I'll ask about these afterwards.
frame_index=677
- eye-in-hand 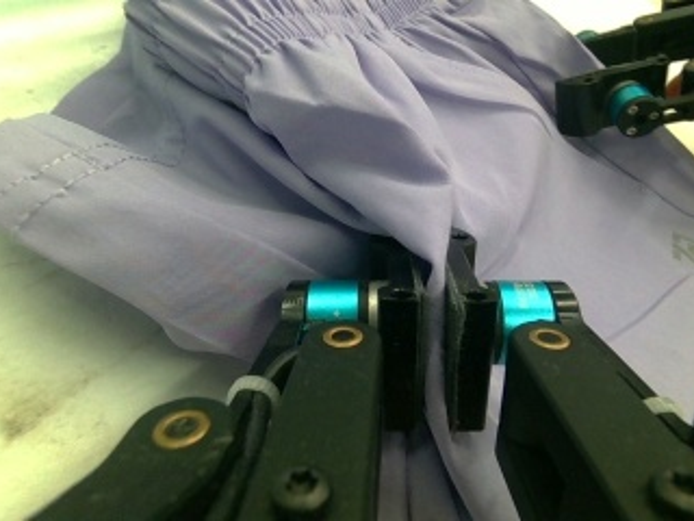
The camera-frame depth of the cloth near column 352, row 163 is 10 centimetres.
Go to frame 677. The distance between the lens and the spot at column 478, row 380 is 8 centimetres.
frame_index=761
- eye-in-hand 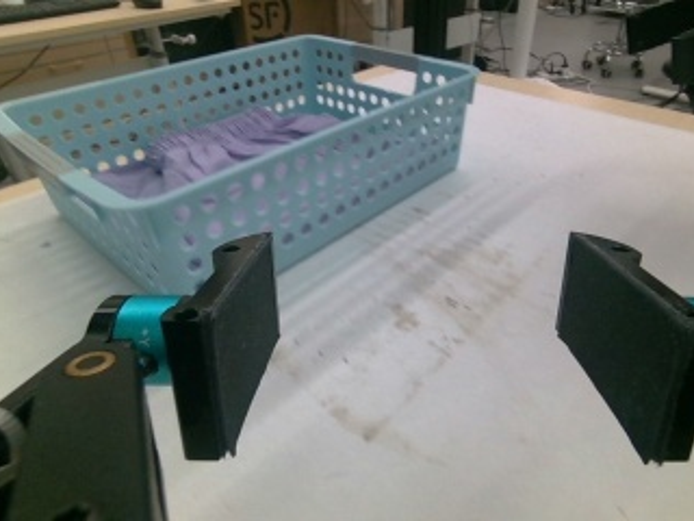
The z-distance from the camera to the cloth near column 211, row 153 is 39 centimetres.
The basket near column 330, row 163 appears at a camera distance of 29 centimetres.
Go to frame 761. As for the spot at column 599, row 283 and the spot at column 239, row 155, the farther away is the spot at column 239, row 155.
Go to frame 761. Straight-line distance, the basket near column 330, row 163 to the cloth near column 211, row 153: 14 centimetres.
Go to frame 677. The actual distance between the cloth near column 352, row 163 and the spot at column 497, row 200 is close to 5 centimetres.
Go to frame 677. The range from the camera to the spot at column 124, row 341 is 10 centimetres.
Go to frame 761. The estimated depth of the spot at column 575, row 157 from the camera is 42 centimetres.
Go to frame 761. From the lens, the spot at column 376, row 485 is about 19 centimetres away.
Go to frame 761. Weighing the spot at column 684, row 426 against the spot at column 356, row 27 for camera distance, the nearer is the spot at column 684, row 426.
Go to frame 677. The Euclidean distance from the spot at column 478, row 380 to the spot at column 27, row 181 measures 8 centimetres.
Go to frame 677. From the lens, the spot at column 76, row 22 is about 14 centimetres away.
